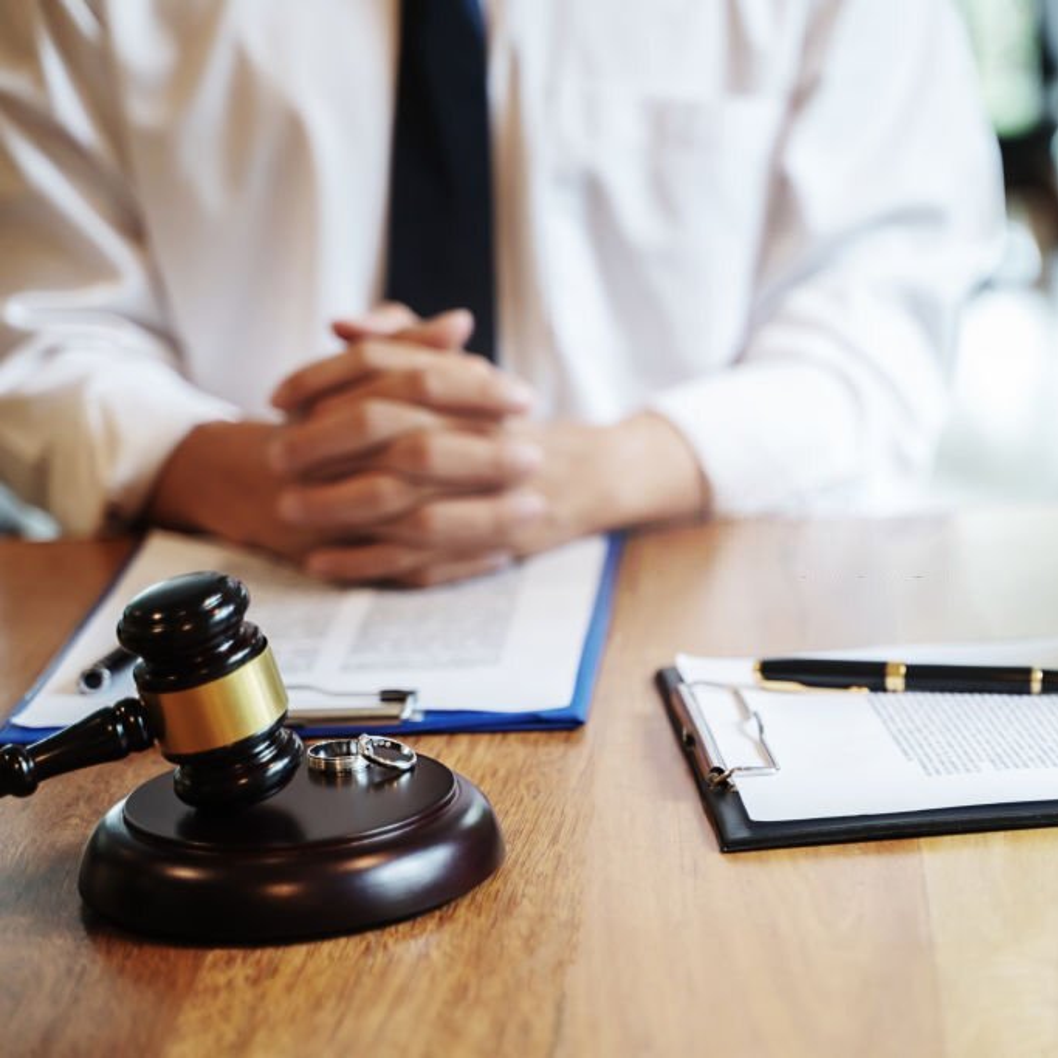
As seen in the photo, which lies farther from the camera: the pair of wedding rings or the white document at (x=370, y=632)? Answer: The white document, by depth.
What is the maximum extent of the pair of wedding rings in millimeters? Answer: Roughly 35 millimetres at its longest.
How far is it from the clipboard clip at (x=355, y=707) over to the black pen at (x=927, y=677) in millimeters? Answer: My estimate is 212 millimetres.
